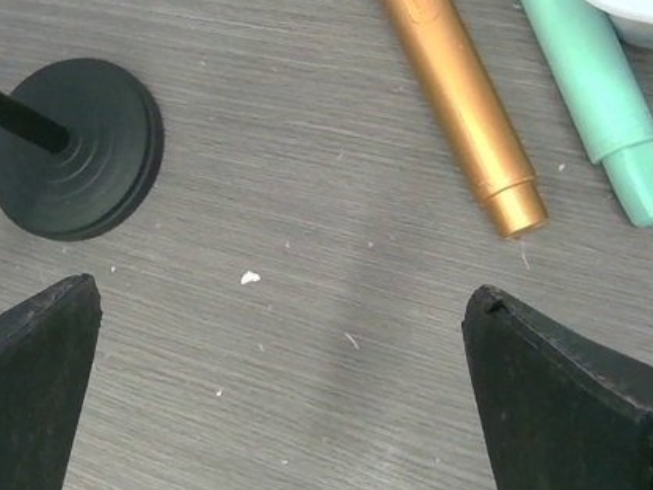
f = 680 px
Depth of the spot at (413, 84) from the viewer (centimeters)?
36.6
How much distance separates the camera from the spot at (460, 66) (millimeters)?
331
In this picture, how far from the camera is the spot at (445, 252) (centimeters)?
34.9
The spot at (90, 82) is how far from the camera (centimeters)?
38.9
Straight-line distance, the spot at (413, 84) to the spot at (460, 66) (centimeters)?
4.0
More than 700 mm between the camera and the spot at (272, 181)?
No.
